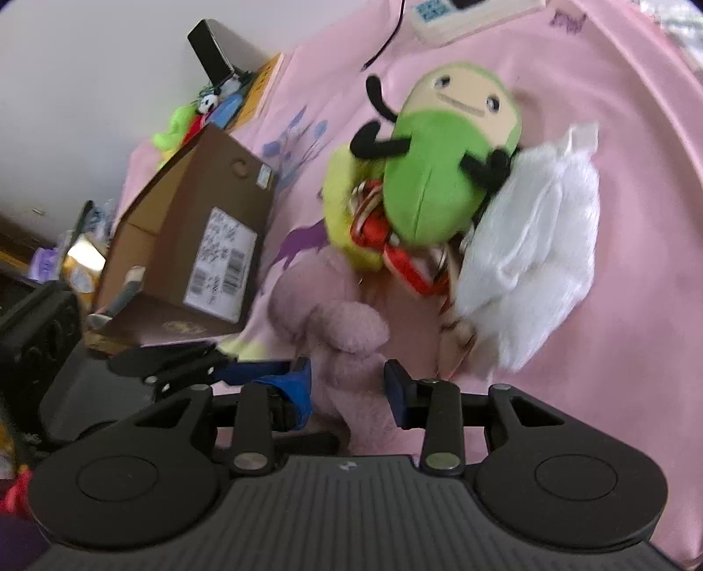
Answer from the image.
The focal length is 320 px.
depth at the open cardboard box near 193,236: 0.271 metres
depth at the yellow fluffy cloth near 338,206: 0.213 metres
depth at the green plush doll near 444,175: 0.150 metres
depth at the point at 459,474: 0.053 metres
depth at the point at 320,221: 0.293 metres
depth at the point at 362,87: 0.349 metres
